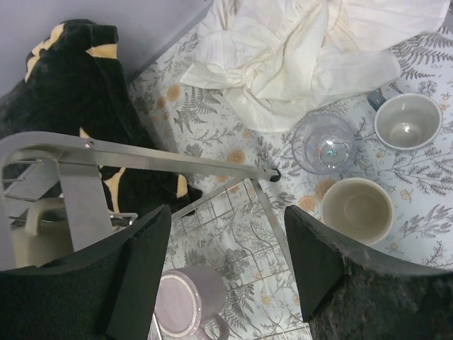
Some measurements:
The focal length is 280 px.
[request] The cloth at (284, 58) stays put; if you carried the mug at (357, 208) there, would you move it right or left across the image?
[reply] left
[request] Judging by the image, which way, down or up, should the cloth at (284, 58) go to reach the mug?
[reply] down
